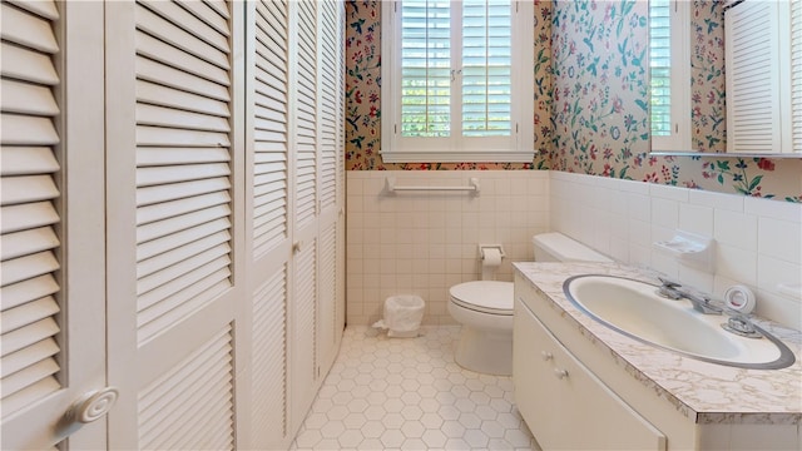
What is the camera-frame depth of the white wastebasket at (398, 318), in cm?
278.5
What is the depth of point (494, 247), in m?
2.92
